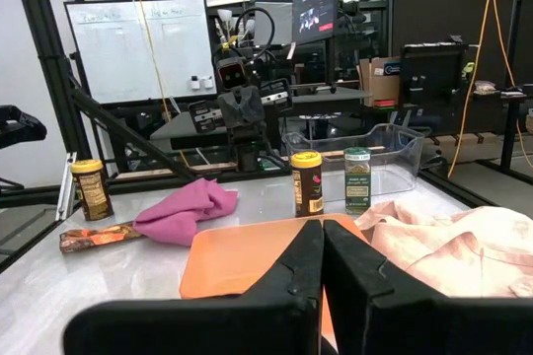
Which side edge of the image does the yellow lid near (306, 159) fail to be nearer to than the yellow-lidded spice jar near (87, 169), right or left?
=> left
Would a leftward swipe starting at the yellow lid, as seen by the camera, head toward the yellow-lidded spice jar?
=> yes
